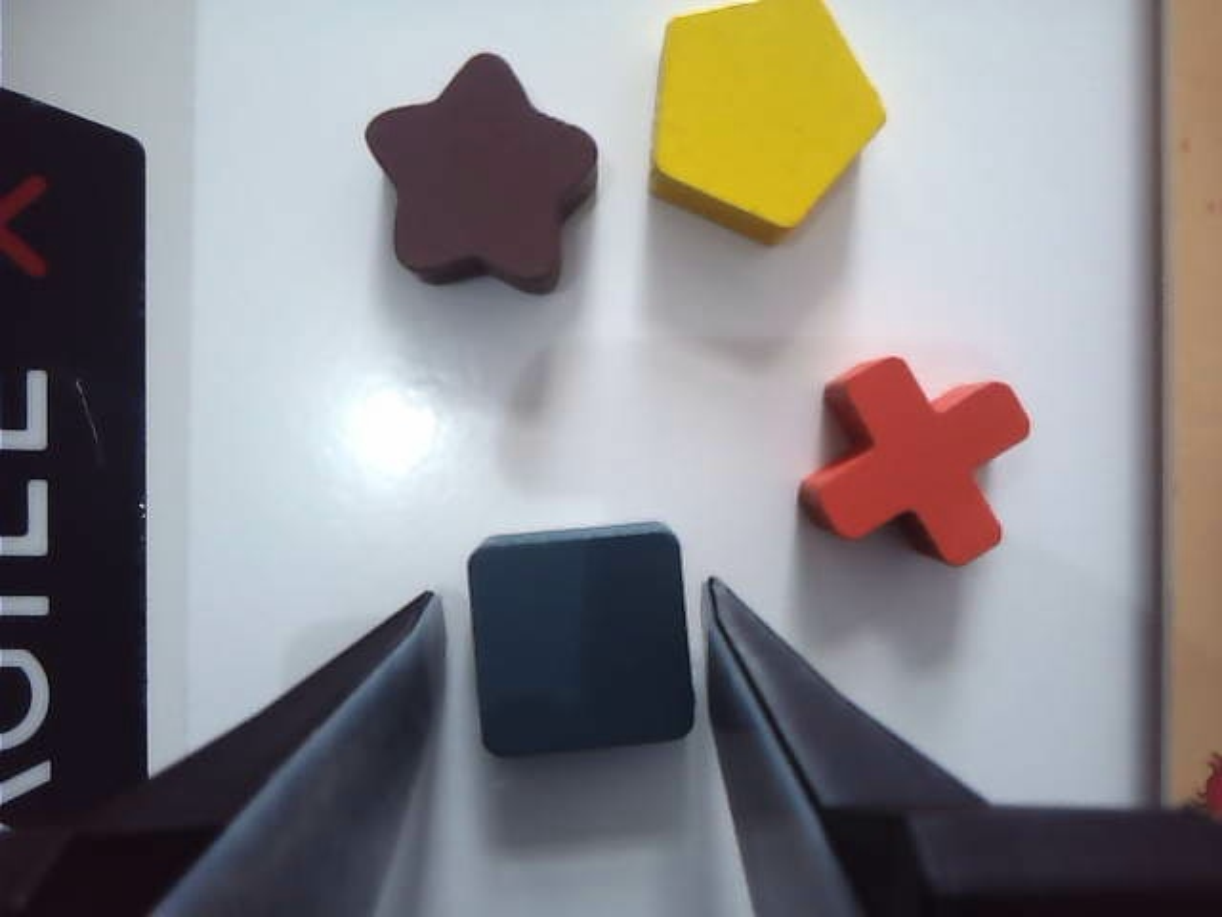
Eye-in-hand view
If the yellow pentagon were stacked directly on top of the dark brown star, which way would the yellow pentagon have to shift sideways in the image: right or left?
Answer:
left
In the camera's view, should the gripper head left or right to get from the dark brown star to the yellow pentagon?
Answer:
right
